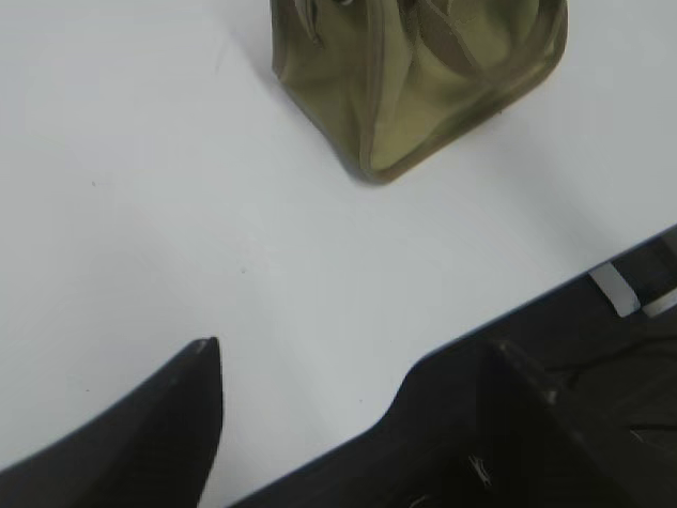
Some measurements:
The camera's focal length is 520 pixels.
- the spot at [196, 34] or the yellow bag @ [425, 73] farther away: the spot at [196, 34]
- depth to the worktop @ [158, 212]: 15.2 in
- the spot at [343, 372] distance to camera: 13.4 in
